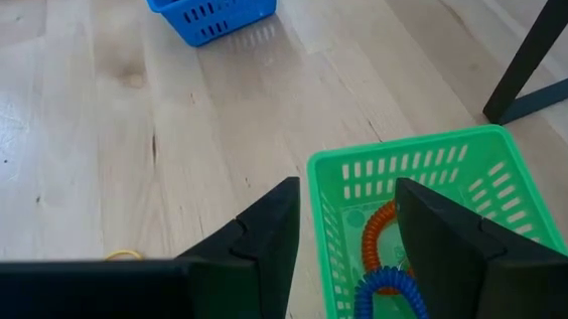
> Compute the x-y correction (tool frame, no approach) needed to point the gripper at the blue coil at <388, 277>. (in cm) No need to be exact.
Right: 3 cm / down: 8 cm.
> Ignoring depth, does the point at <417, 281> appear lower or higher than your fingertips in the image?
Lower.
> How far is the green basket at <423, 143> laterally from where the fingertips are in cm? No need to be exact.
Right: 5 cm.
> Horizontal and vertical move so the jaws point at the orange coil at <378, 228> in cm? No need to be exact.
Right: 3 cm / down: 7 cm.
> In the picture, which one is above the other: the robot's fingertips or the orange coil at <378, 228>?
The robot's fingertips.
